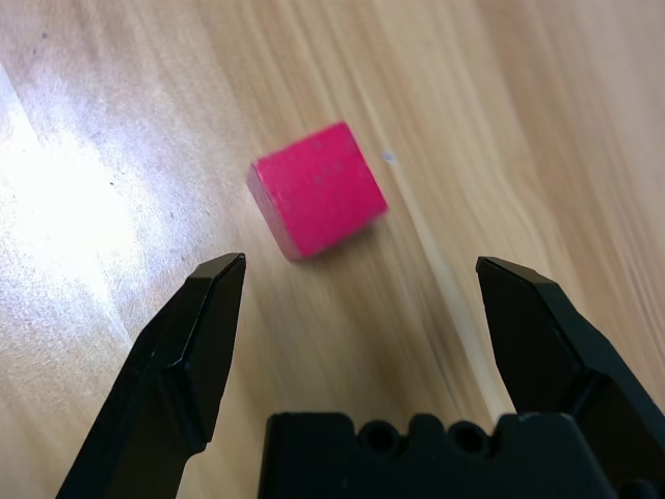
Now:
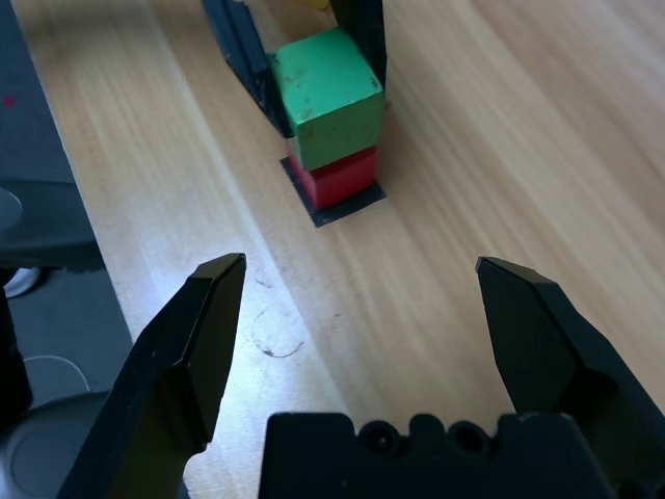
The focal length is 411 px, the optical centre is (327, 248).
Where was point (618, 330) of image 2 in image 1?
[397, 90]
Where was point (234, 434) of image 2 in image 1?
out of view
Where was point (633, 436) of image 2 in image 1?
on the gripper
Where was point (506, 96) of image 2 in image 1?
out of view
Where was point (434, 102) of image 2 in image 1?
out of view
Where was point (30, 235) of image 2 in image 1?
out of view
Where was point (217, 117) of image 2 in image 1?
out of view
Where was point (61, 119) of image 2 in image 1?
out of view
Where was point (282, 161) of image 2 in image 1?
out of view
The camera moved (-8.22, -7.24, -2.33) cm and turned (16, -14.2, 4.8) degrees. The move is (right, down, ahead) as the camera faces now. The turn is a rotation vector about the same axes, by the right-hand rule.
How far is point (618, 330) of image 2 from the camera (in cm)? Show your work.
In image 1: (397, 90)
Lens distortion: small
With the camera's turn undone = (397, 90) rotated by (-16, 14.2, -4.8) degrees = (491, 196)
Parallax in y = 196 - 330 = -134 px
Pixels from centre = 196 - 248 = -52 px
Depth = (focal length × move down - pixels from centre × move ahead) / parallax = (411 × (-7.24) - (-52) × (-2.33)) / (-134) = (-2975.64 - 121.16) / (-134) = -3096.8 / (-134) = 23.1 cm
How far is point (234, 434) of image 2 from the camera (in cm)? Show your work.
In image 1: out of view, so can't triangulate
Depth ≈ 21.3 cm
